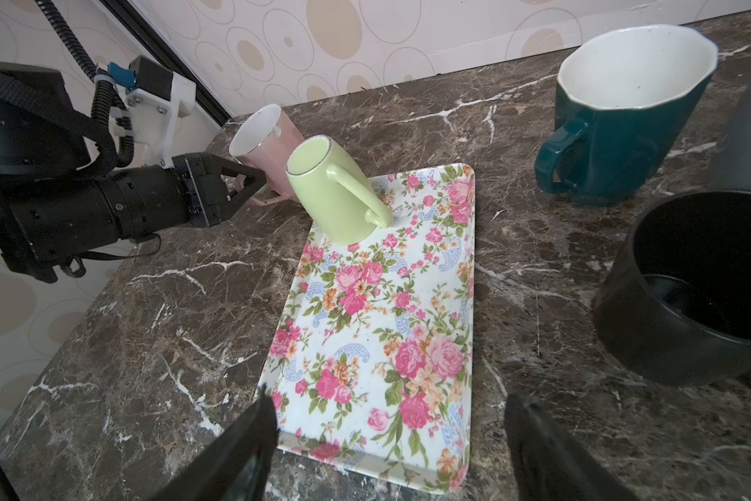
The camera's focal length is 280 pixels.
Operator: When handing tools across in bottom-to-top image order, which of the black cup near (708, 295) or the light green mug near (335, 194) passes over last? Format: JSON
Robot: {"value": "the light green mug"}
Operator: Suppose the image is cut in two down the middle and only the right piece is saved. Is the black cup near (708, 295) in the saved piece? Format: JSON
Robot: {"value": "yes"}
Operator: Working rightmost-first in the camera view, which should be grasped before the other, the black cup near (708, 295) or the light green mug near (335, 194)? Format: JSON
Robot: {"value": "the black cup"}
